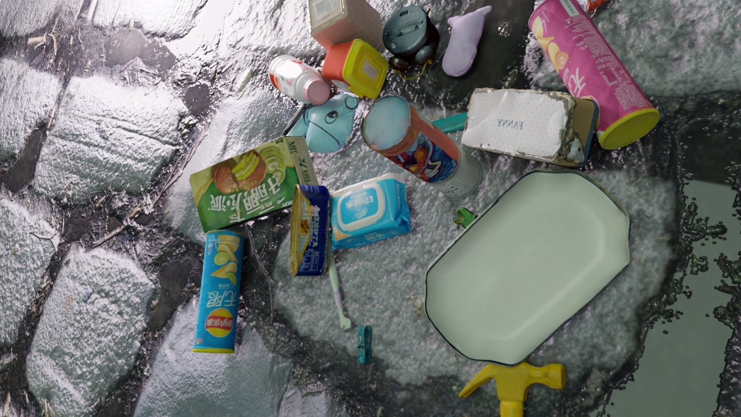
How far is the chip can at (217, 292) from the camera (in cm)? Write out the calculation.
Edges: (224, 230), (213, 353)
Real size across the line of sight ≈ 21.7 cm
Apparent size = √((224 − 213)² + (353 − 230)²) = 123 px
Focal length ≈ 530 px
Distance = focal length × real size / apparent size = 530 × 21.7 / 123 = 93.5 cm
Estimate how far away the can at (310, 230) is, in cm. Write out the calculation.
Edges: (311, 185), (307, 275)
Real size across the line of sight ≈ 14.3 cm
Apparent size = √((311 − 307)² + (275 − 185)²) = 90 px
Distance = focal length × real size / apparent size = 530 × 14.3 / 90 = 84.2 cm
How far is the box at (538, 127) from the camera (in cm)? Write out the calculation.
Edges: (467, 110), (593, 135)
Real size across the line of sight ≈ 16.5 cm
Apparent size = √((593 − 467)² + (135 − 110)²) = 128 px
Distance = focal length × real size / apparent size = 530 × 16.5 / 128 = 68.3 cm
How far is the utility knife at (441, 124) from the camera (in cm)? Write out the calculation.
Edges: (362, 131), (465, 122)
Real size across the line of sight ≈ 15.9 cm
Apparent size = √((465 − 362)² + (131 − 122)²) = 103 px
Distance = focal length × real size / apparent size = 530 × 15.9 / 103 = 81.8 cm
